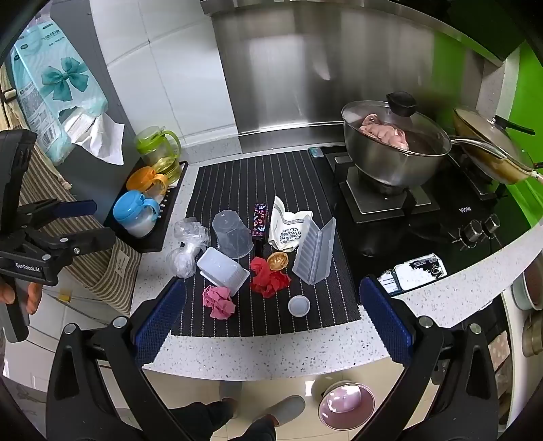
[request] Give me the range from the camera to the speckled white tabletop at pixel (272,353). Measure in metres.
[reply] 0.256m
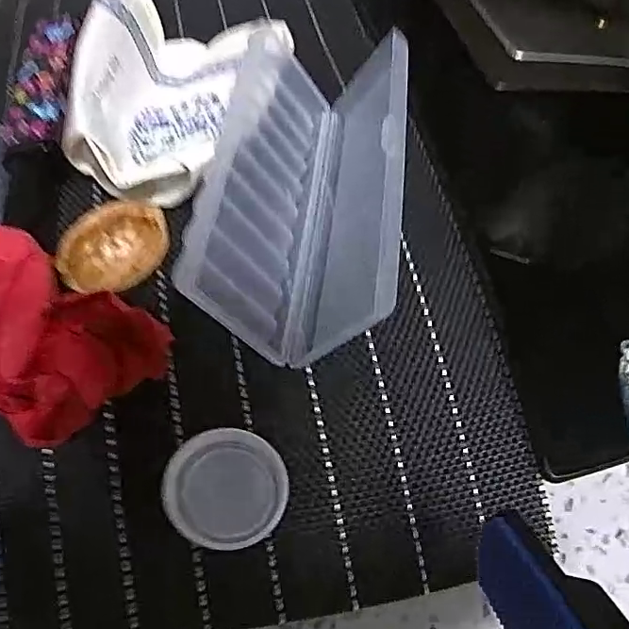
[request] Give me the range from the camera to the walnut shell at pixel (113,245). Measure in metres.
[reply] 0.175m
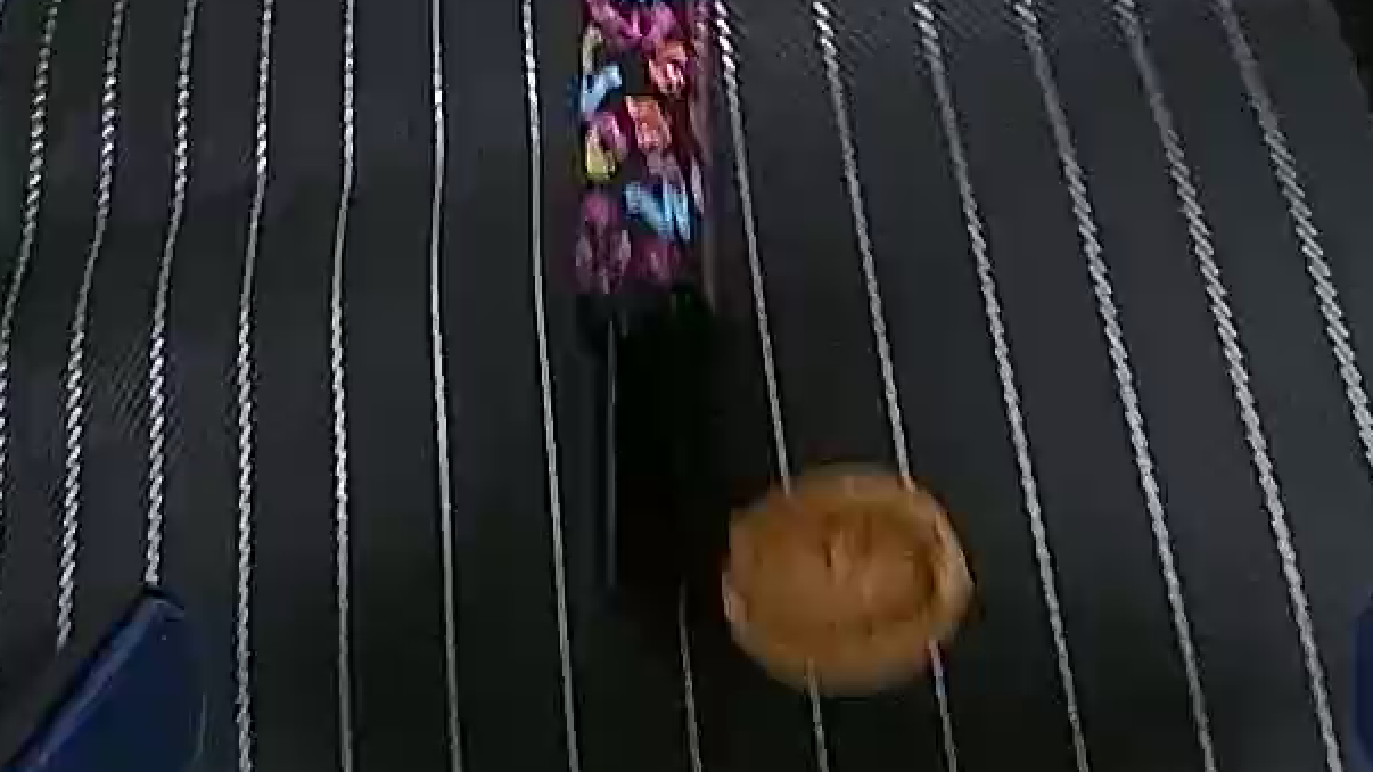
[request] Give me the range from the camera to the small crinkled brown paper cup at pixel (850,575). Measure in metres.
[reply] 0.212m
